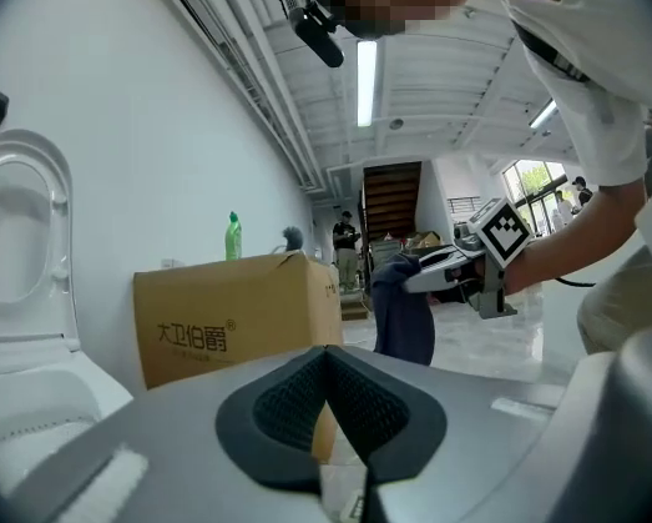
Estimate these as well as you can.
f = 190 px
Question: Camera distance of pixel 170,236 in cm? A rough figure will do.
Answer: 82

Question: Pixel 321,107 — depth in cm? A rough figure will do.
Answer: 209

Question: Pixel 271,161: more than 100 cm from the lens or not? (yes/no)
Answer: yes

Question: I need to know which of pixel 409,206 and pixel 239,180 is farther from the camera.
Answer: pixel 409,206

Question: How far is pixel 321,107 away from pixel 271,161 in cm? A rough figure will do.
Answer: 101

